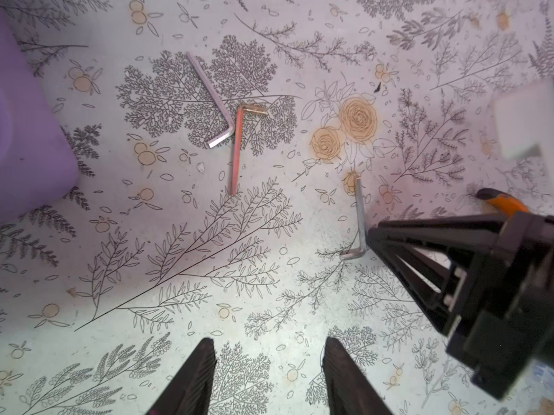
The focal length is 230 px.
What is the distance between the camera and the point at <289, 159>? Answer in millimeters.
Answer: 194
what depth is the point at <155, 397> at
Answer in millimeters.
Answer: 151
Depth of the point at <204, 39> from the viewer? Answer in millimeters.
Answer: 184
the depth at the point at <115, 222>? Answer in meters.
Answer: 0.155
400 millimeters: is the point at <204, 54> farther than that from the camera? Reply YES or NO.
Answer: NO
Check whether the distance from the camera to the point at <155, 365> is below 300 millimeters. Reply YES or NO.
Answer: YES
